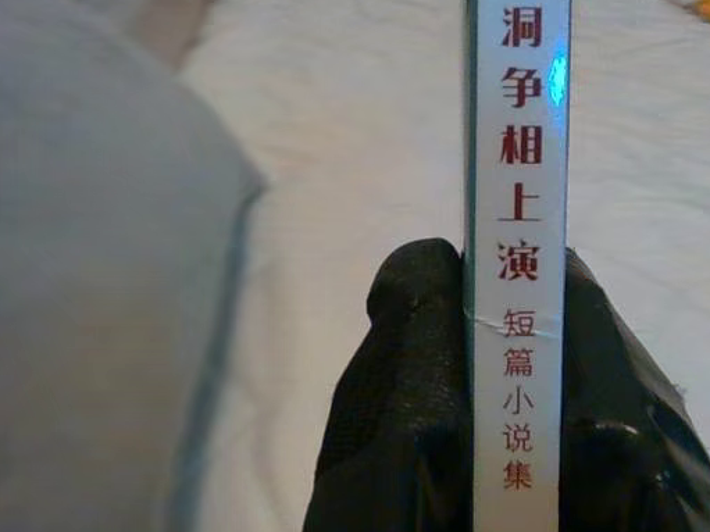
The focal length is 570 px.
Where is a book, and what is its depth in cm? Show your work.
Pixel: (516, 227)
Edges: (466, 225), (566, 225)
Size in pixels = 566 - 466 = 100 px
Real size ≈ 1.1 cm
Distance from the camera = focal length × real size / size in pixels = 570 × 1.1 / 100 = 6.3 cm
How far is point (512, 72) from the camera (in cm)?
6.3
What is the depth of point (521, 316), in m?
0.062
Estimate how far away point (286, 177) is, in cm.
53.1
